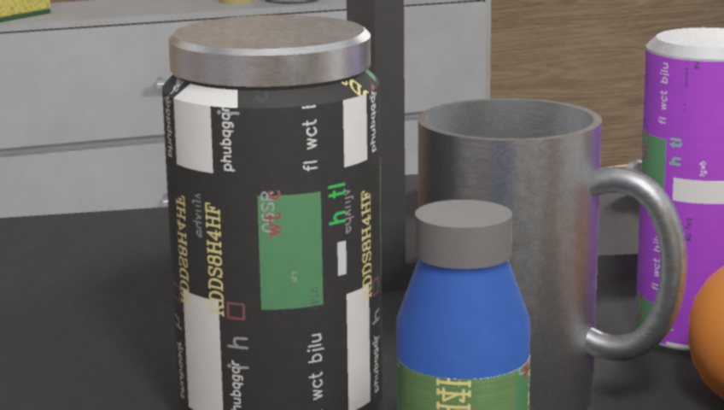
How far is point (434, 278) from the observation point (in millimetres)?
476

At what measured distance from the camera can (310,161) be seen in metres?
0.55

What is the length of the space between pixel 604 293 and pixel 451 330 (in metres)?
0.29

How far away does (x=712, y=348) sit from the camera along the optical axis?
592mm

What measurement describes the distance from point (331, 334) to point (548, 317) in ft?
0.27

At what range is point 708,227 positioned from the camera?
647mm

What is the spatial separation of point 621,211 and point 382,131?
166 millimetres

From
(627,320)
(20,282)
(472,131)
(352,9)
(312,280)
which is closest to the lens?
(312,280)

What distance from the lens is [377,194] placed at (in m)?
0.59

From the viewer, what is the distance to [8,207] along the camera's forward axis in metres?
2.05

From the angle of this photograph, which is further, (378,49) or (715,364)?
(378,49)

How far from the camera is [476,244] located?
1.538 feet

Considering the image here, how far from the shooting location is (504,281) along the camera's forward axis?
0.48 meters

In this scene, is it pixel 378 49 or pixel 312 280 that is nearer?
pixel 312 280

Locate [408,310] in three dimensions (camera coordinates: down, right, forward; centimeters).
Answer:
(3.3, 1.4, 48.2)

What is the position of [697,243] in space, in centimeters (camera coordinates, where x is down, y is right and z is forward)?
(1.6, 14.0, 65.0)

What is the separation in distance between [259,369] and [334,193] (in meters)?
0.07
